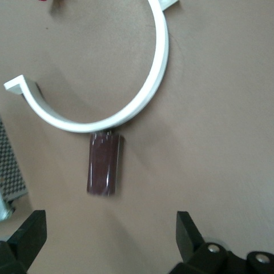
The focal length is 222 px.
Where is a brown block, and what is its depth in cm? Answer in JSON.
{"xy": [104, 164], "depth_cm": 21.9}
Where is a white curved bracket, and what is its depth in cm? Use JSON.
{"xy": [136, 107], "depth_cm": 20.4}
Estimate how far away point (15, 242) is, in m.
0.114
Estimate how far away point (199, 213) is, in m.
0.212
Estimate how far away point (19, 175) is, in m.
0.270
